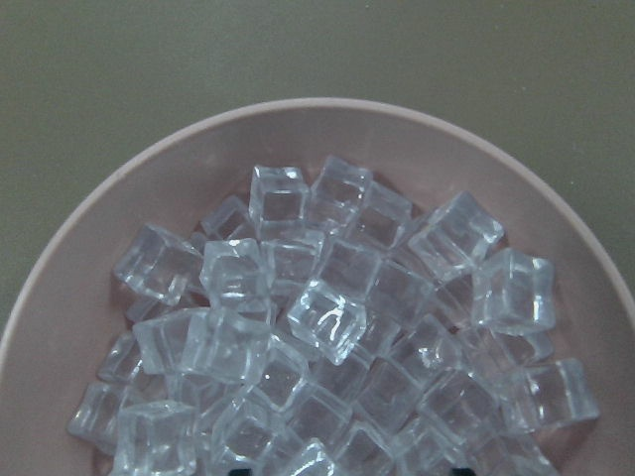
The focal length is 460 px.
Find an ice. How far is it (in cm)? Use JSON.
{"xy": [160, 263], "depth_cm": 17.5}
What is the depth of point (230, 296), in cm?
17.7
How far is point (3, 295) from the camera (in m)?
0.252
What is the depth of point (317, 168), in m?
0.185
